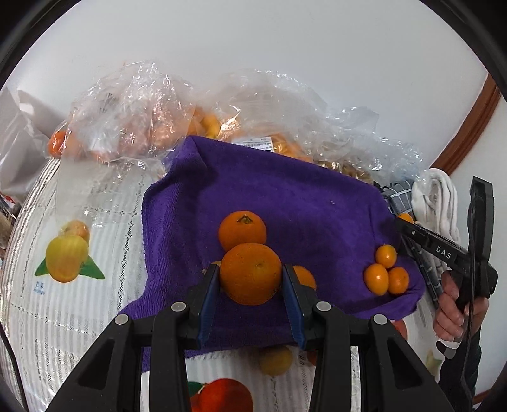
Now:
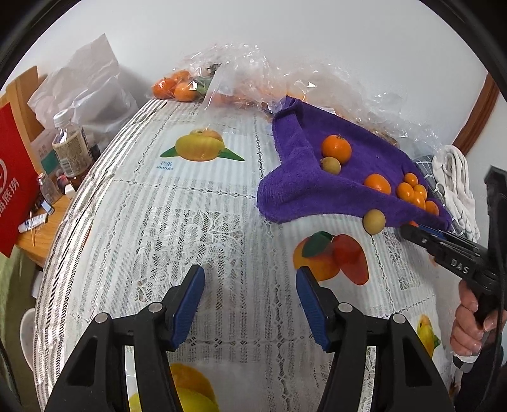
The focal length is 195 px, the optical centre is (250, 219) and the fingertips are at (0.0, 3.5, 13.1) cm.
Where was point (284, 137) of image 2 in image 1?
[153, 234]
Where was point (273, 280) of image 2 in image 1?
out of view
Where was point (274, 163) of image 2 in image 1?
[140, 279]
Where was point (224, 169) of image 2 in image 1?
[84, 293]
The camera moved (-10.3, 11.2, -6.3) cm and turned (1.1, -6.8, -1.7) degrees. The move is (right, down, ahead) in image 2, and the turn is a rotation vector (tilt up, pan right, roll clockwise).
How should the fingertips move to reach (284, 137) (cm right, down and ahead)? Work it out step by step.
In image 1: (153, 234)
Lens distortion: too large to triangulate
Estimated depth ~ 21.3 cm
Right of the camera ~ 3.9 cm
Down from the camera ~ -9.7 cm
Offset = (right, down, depth) - fingertips = (3.9, -9.7, 21.3) - (0.0, 3.5, 13.1) = (3.9, -13.2, 8.2) cm
Between the fingers? no
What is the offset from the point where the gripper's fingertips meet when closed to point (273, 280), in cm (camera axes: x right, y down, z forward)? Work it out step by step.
In image 1: out of view, so can't triangulate
Estimated depth ~ 13.2 cm
Right of the camera ~ 1.6 cm
Down from the camera ~ 4.3 cm
Offset = (right, down, depth) - fingertips = (1.6, 4.3, 13.2) - (0.0, 3.5, 13.1) = (1.6, 0.8, 0.1) cm
Between the fingers? yes
